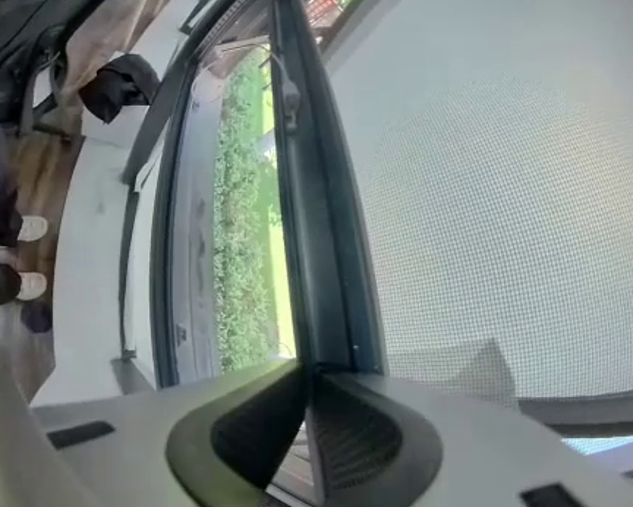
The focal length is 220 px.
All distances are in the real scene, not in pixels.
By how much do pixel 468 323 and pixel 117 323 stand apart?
4.098 ft

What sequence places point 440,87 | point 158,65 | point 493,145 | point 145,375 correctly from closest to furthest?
point 493,145, point 440,87, point 145,375, point 158,65

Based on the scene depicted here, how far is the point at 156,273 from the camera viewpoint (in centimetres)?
31.3

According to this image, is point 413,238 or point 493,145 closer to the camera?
point 493,145

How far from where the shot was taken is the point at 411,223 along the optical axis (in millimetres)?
320

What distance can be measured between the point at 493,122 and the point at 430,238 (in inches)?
6.98

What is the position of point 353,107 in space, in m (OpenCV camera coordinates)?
(0.082, -0.311, 0.418)

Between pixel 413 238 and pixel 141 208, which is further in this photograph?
pixel 141 208

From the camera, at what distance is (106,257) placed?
79.8 centimetres

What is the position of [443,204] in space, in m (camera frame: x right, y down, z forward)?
(0.175, -0.067, 0.279)

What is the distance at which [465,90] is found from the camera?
0.23 meters

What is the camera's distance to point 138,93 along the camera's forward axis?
2.250 ft

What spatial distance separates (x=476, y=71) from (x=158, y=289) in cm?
58.0

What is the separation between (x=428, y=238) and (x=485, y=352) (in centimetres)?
16.7

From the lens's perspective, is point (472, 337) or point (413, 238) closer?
point (472, 337)

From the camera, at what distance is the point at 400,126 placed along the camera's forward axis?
0.33 m

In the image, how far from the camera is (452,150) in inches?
10.37

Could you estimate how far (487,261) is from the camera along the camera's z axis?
0.759 feet

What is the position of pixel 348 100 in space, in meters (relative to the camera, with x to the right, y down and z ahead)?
(0.072, -0.340, 0.431)

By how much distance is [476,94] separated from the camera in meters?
0.22

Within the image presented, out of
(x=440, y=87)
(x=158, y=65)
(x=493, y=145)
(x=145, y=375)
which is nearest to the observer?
(x=493, y=145)

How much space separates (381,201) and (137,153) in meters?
1.12

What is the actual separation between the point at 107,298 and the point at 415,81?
132.1 centimetres
